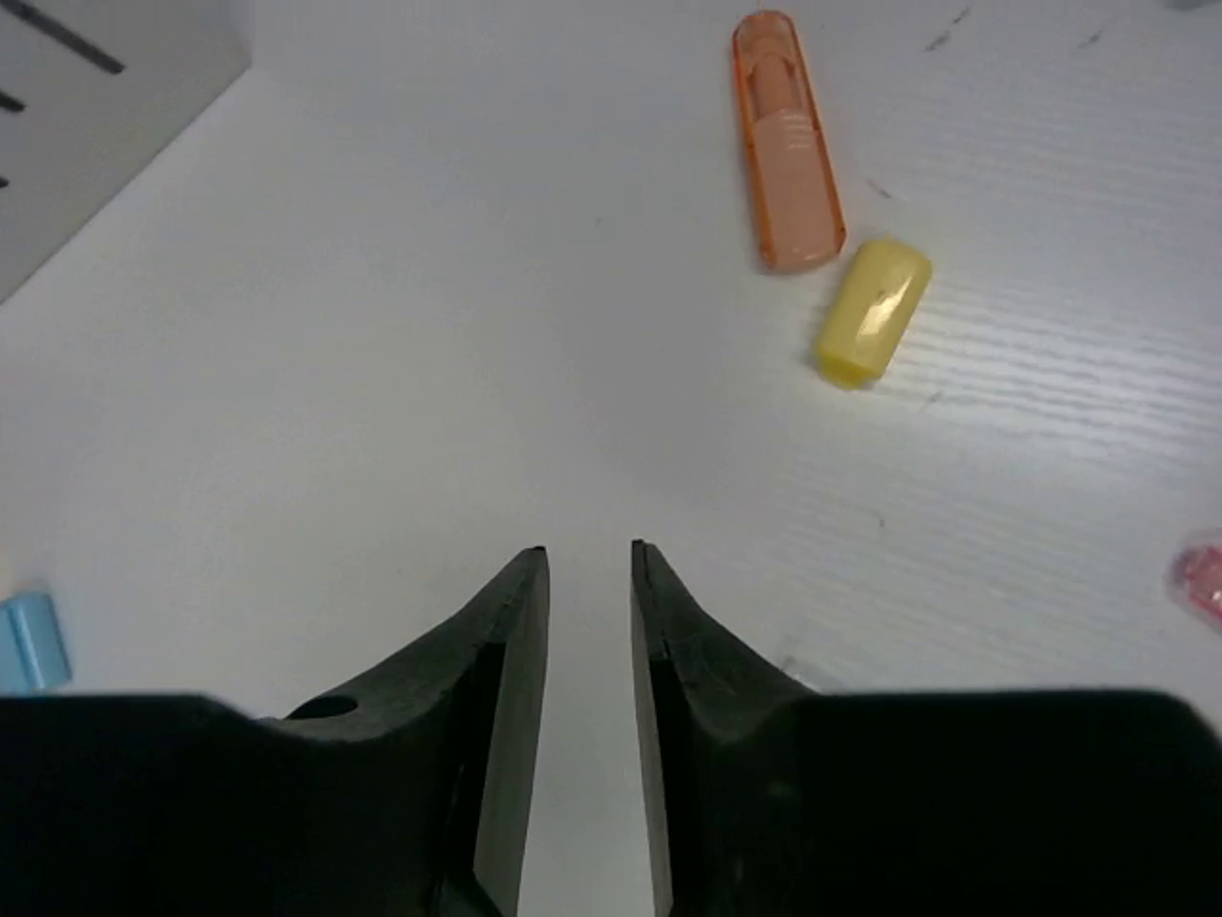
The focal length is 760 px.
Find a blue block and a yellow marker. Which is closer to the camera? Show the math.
Blue block: at (31, 644), depth ≈ 29.2 cm
Yellow marker: at (888, 277), depth ≈ 22.8 cm
Depths: 22.8 < 29.2
Closer: yellow marker
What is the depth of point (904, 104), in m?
0.245
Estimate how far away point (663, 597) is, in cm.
11.4
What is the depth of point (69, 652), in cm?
30.3
